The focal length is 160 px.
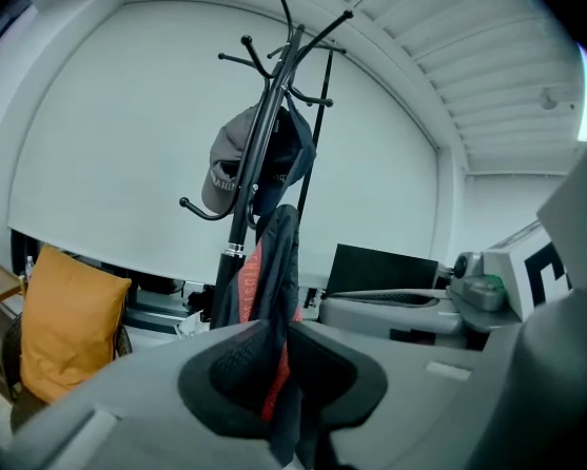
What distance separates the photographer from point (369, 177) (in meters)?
0.965

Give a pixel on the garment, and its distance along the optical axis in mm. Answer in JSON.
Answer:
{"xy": [272, 268], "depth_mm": 169}

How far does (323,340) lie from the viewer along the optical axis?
72mm

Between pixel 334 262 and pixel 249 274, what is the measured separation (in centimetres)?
49.6

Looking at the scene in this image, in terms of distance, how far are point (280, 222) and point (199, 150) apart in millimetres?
626

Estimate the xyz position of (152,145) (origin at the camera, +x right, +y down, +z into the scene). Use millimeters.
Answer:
(-565, -379, 463)

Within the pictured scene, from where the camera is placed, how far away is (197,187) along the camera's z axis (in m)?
0.562

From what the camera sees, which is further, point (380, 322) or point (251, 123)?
point (251, 123)

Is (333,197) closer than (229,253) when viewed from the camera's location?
No

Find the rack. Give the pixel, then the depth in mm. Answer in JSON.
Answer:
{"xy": [256, 155], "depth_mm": 280}

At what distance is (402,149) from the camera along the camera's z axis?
3.794 ft

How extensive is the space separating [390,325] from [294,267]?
0.125 m

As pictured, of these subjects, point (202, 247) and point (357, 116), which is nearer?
point (202, 247)

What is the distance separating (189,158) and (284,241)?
635 millimetres

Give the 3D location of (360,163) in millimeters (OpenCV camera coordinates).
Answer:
(425, -446, 930)

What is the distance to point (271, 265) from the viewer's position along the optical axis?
0.170 m

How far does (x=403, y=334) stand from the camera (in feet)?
0.249

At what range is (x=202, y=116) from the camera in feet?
1.777

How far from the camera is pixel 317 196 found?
80.5 centimetres
